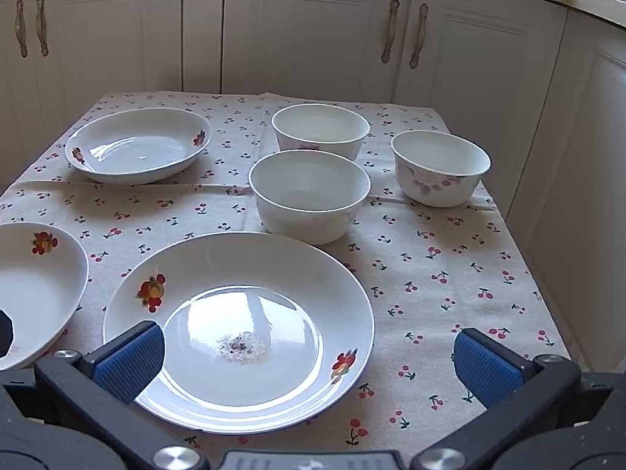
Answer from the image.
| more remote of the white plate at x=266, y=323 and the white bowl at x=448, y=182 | the white bowl |
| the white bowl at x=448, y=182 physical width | 9.1 cm |
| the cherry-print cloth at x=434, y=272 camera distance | 38.9 cm |
